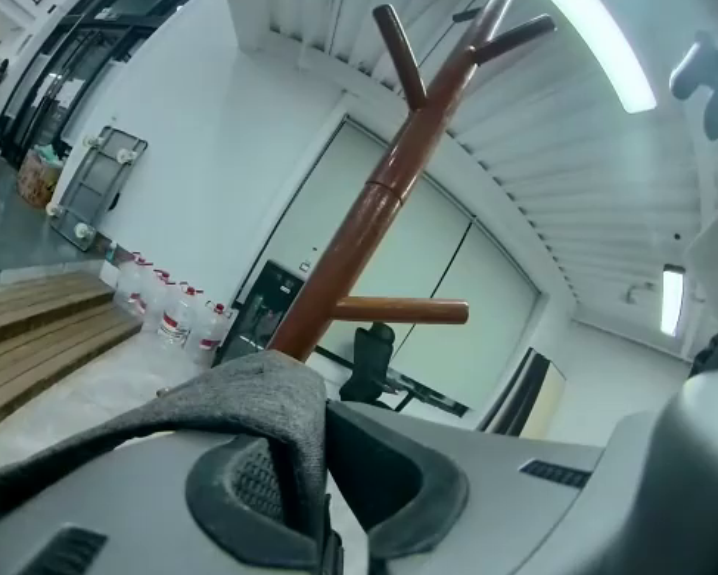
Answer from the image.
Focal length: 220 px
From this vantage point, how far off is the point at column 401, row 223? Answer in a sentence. The point at column 401, row 223 appears at a camera distance of 223 cm.
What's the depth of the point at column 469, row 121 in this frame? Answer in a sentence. The range from the camera to the point at column 469, row 121 is 166 cm.
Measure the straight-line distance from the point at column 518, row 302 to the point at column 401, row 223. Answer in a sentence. The estimated distance from the point at column 401, row 223 to the point at column 518, row 302 is 212 cm.
